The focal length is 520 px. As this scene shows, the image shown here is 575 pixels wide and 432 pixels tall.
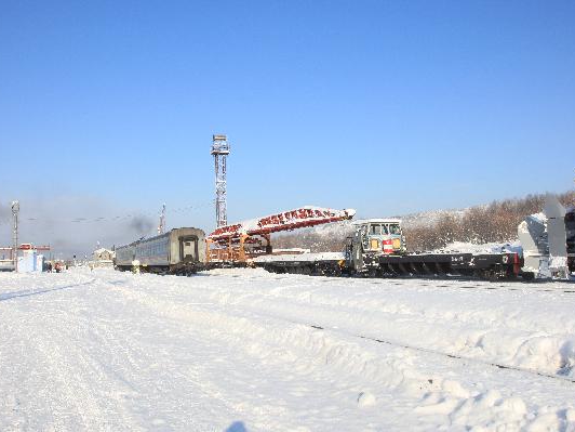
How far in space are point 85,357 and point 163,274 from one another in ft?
123

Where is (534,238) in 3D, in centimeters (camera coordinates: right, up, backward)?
(981, -90, -2073)

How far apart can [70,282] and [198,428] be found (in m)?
38.0

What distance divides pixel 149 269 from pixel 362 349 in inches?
1890

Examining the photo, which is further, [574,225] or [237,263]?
[237,263]

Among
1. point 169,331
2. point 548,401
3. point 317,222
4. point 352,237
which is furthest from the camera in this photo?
point 317,222

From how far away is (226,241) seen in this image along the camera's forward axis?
47.0 metres

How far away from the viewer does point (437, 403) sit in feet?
19.3

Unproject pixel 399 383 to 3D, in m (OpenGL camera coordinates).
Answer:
(1.45, -2.17, -6.78)

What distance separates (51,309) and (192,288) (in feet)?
21.8

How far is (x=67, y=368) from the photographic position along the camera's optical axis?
27.2 ft

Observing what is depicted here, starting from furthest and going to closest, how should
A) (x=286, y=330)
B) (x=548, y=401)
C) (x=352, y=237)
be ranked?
(x=352, y=237) → (x=286, y=330) → (x=548, y=401)

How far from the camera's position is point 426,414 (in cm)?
564

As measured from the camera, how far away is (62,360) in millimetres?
8961

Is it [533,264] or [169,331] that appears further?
[533,264]

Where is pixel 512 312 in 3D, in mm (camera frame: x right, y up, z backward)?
(4870, -2080, -11288)

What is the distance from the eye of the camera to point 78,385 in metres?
7.17

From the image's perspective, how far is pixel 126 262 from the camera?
64.2 metres

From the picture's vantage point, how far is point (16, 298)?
23993mm

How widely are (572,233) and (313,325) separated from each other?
11.7 meters

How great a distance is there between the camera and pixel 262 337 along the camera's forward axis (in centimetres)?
1062

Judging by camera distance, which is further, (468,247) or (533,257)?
(468,247)

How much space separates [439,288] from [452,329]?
304 inches
